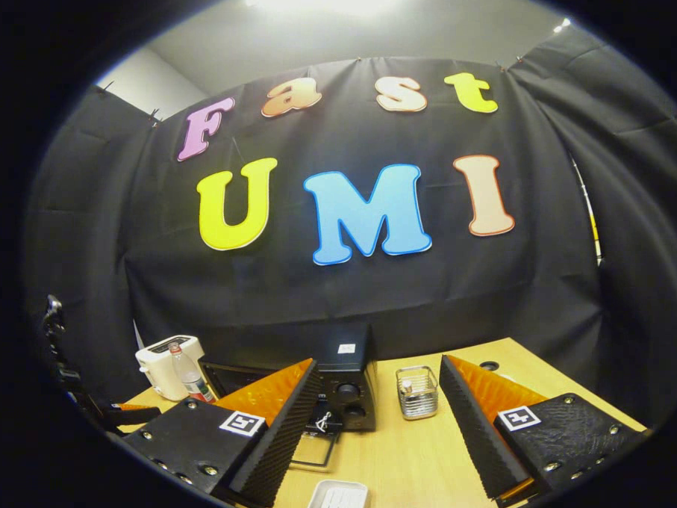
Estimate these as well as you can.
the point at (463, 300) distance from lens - 61.2 cm
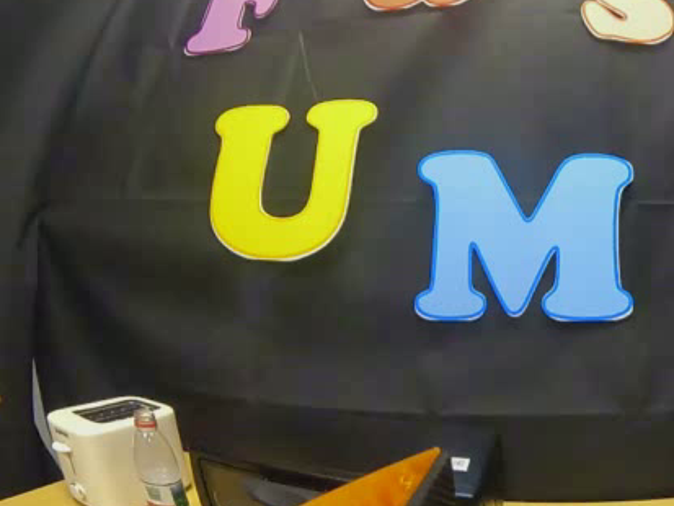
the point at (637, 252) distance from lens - 70.2 cm
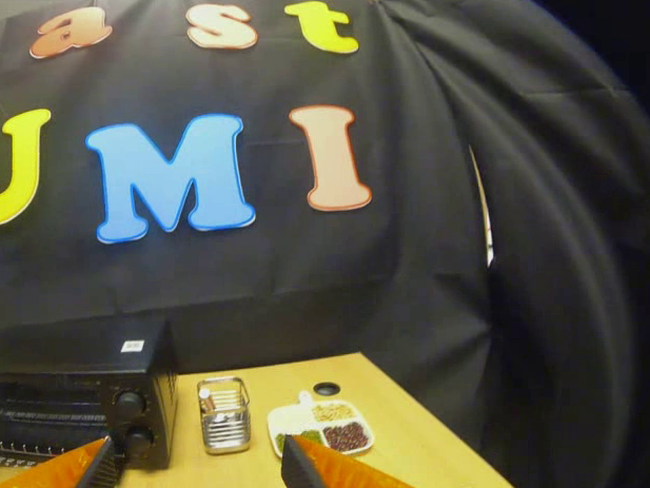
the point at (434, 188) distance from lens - 86.8 cm
